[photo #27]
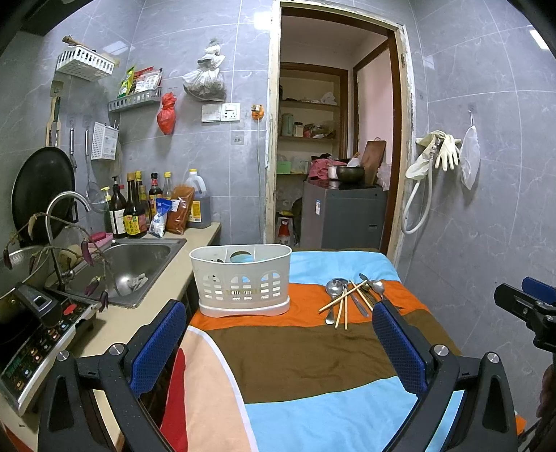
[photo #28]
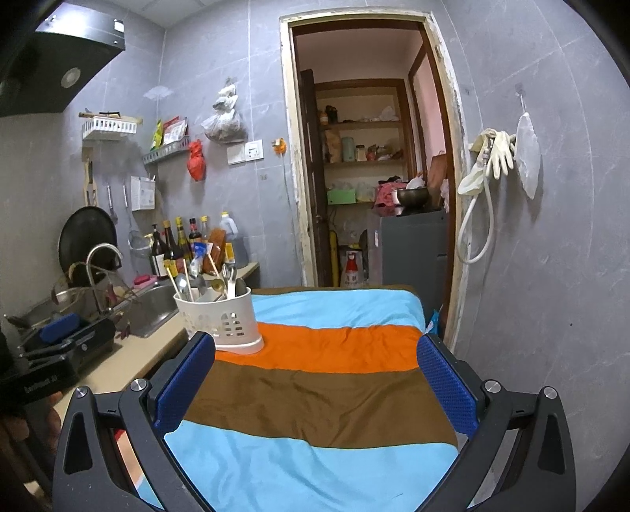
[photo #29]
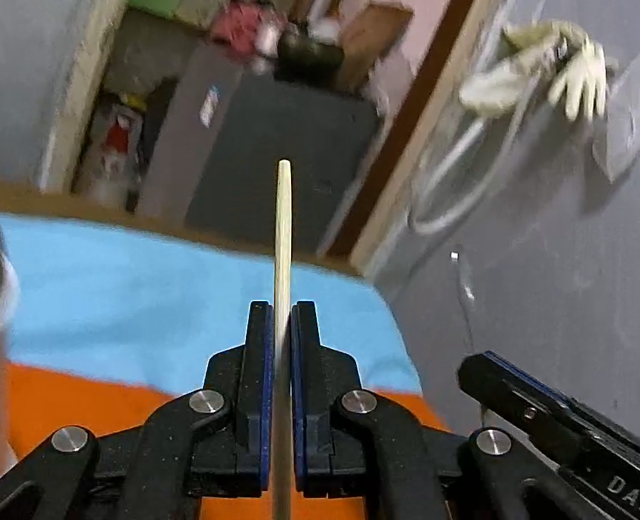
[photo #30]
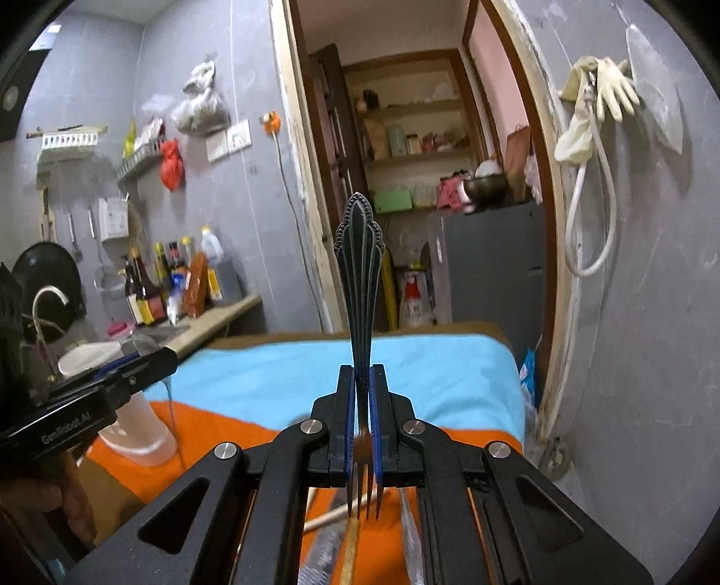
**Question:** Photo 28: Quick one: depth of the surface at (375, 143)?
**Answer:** The surface at (375, 143) sits about 207.6 cm away.

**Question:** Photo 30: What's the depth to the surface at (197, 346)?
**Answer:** The depth is 57.5 cm.

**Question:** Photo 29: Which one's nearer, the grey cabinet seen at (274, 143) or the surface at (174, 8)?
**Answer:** Going with the grey cabinet seen at (274, 143).

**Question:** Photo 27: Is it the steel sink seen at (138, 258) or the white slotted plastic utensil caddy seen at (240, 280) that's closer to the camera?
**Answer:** The white slotted plastic utensil caddy is closer.

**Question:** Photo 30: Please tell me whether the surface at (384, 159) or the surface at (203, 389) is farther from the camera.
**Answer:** I'd go with the surface at (384, 159).

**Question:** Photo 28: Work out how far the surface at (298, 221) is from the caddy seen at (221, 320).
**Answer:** The distance is about 67.0 cm.

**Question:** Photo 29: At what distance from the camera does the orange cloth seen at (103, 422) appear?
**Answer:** It's roughly 21.5 cm from the lens.

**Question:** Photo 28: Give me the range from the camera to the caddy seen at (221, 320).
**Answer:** It's roughly 44.4 cm from the lens.

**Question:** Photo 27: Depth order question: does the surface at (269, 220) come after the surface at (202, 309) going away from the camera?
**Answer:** Yep.

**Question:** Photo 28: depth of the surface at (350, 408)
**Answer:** The depth is 30.5 cm.

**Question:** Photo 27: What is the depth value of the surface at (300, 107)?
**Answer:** Roughly 213.1 cm.

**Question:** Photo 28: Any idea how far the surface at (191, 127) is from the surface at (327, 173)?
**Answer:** 147.9 cm or so.

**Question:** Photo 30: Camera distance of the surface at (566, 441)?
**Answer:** 74.8 cm.

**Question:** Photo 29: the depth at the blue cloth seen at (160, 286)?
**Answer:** Somewhere near 32.1 cm.

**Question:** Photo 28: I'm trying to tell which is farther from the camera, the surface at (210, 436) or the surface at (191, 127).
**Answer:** That's the surface at (191, 127).

